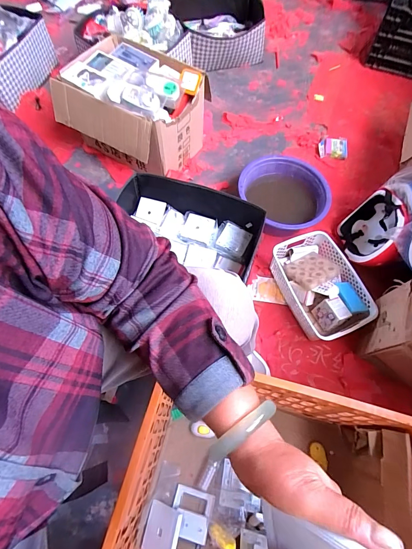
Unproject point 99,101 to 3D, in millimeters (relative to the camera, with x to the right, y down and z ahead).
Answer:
(-317, -514, 873)

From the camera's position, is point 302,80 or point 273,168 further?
point 302,80

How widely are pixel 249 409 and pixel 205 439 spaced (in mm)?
527

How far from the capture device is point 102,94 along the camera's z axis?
2.830 ft

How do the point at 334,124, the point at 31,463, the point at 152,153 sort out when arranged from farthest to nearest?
1. the point at 334,124
2. the point at 152,153
3. the point at 31,463

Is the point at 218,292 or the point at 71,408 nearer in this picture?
the point at 71,408

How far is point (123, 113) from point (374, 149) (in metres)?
0.977

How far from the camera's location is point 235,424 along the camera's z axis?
0.249 metres

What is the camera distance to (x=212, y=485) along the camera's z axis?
654 millimetres

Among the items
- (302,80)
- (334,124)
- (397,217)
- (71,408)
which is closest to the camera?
(71,408)

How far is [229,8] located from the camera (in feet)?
4.528

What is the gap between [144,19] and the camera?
3.879 ft

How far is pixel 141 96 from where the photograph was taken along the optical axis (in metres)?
0.854

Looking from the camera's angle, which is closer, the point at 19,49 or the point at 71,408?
the point at 71,408

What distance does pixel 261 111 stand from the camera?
1.274 m

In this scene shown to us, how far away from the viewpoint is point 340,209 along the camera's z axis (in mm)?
1044

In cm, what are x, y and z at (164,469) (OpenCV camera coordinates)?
(-9.4, 44.2, 66.4)

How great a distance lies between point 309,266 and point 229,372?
2.189ft

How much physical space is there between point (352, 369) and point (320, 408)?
0.937 feet

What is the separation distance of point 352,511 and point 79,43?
176.7cm

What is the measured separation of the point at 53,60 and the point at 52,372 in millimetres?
1682

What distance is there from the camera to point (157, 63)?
984 mm

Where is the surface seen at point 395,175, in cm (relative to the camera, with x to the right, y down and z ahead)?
(54.1, -28.2, 83.8)
